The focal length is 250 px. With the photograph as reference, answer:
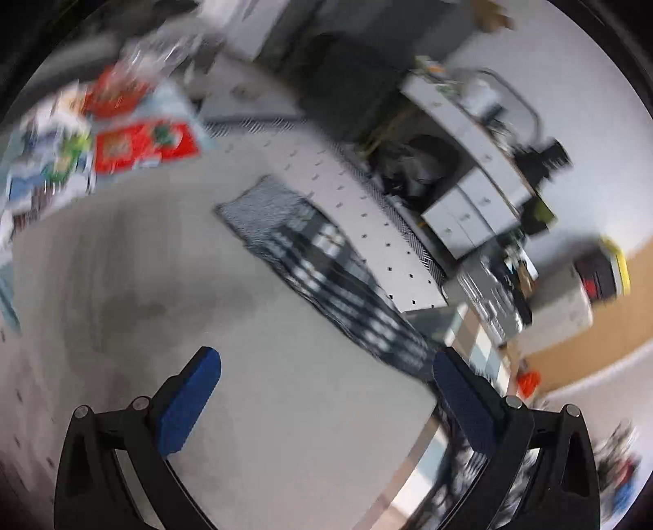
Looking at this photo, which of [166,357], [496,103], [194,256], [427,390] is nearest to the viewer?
[166,357]

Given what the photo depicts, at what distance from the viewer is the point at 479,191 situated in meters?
0.828

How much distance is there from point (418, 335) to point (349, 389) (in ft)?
0.298

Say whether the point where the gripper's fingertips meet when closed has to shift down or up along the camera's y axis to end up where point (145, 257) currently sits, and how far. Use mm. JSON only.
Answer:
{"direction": "up", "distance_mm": 52}

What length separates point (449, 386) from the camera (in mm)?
85

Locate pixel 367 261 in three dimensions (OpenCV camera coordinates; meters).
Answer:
(0.143, -0.051, 0.827)

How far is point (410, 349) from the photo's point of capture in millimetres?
239

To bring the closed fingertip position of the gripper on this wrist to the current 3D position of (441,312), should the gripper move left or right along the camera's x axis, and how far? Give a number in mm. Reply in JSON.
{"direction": "right", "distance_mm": 218}

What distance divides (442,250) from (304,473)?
114.4 centimetres

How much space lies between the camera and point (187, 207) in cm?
20.7

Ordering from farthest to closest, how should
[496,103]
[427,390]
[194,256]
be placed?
[496,103], [427,390], [194,256]

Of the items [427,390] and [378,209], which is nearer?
[427,390]

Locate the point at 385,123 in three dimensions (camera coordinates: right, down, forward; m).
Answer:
(0.305, -0.778, 1.064)

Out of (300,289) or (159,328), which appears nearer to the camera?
(159,328)

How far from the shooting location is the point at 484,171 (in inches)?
30.65

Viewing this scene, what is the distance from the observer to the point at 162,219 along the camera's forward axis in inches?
7.42

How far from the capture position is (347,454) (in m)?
0.183

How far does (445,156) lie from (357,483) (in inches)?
51.30

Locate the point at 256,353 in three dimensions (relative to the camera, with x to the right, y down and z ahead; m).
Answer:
(-0.055, 0.061, 0.186)

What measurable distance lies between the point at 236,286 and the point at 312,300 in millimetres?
72

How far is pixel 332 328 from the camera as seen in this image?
0.234 metres

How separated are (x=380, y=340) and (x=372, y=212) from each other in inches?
33.08

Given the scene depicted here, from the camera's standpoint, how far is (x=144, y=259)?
0.167 metres

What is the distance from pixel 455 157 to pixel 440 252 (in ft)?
1.639

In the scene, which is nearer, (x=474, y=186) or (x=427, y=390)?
(x=427, y=390)

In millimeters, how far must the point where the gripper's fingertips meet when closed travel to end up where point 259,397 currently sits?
86

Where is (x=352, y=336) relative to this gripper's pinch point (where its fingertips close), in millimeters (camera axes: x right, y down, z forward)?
(26, 24, 109)
